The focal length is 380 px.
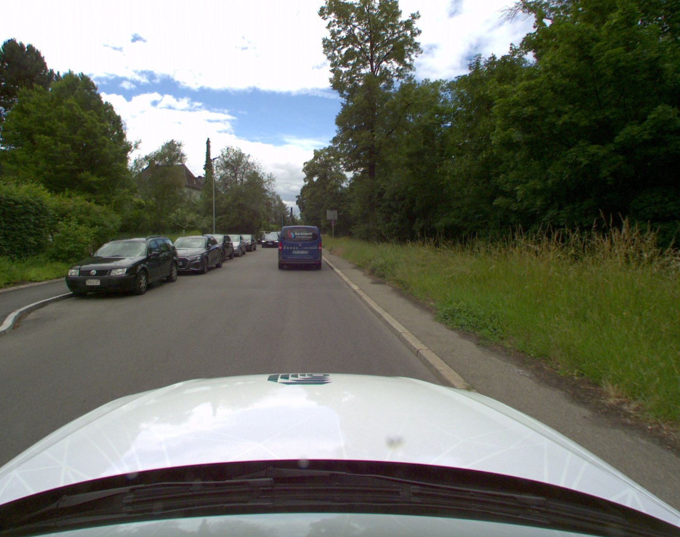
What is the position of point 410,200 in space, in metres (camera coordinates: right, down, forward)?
(5.78, -5.76, 32.49)

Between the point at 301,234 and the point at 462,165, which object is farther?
the point at 462,165

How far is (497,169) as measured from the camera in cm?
1934

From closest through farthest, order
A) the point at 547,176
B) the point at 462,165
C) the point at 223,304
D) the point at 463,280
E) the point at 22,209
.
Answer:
1. the point at 223,304
2. the point at 463,280
3. the point at 22,209
4. the point at 547,176
5. the point at 462,165

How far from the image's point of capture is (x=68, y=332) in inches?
218

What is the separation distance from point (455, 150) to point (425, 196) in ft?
26.5

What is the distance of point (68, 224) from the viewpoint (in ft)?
41.1

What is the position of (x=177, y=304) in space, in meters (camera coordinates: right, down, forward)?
(-3.50, 0.77, 7.83)

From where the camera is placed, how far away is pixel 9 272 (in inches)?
355

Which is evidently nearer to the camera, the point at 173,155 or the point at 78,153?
the point at 78,153

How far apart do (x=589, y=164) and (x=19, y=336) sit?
45.4 feet

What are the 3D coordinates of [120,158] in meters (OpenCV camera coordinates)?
(-17.14, -8.40, 26.98)

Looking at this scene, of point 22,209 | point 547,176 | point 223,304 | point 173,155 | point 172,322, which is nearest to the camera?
point 172,322

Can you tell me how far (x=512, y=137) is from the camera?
43.7ft

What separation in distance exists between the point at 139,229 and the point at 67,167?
10780 millimetres

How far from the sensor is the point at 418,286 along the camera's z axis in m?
9.65

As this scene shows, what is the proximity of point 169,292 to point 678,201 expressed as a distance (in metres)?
13.3

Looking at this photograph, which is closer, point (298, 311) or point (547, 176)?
point (298, 311)

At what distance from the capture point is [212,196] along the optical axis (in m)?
50.3

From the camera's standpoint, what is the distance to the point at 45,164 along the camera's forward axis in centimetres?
1984

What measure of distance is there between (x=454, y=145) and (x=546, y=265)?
19657mm

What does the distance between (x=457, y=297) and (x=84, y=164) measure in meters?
23.5

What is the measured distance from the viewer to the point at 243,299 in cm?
863
